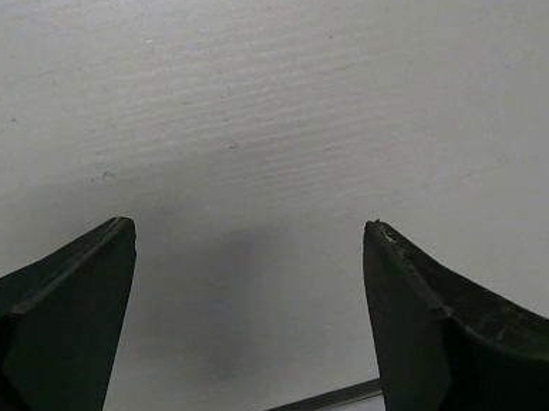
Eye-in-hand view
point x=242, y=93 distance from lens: 9.1 inches
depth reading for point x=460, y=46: 9.5 inches
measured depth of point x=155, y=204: 9.5 inches
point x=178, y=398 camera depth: 10.6 inches
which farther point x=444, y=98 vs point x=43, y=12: Point x=444, y=98
